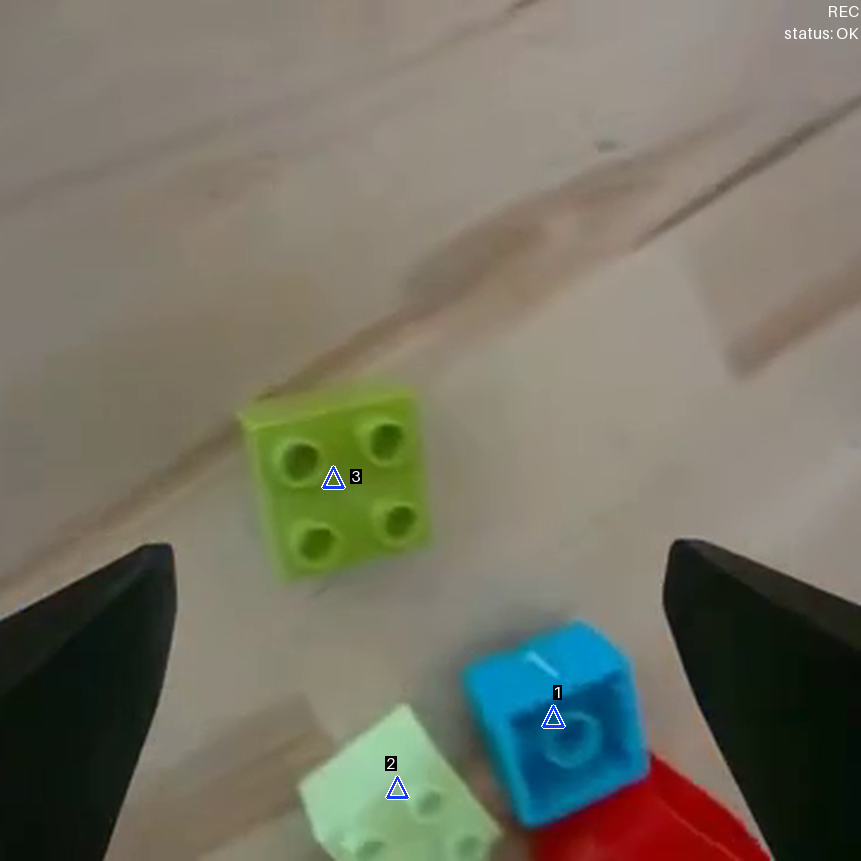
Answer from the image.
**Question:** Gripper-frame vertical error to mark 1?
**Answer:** Looks like 60 millimeters down.

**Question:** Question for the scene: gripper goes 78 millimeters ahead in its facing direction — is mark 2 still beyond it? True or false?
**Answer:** False.

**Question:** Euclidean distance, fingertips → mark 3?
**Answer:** Mark 3 is 38 millimeters away.

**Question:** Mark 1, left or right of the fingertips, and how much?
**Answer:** Approximately 33 millimeters to the right.

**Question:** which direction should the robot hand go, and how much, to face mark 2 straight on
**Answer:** 1 millimeter to the left and 71 millimeters down should do it.

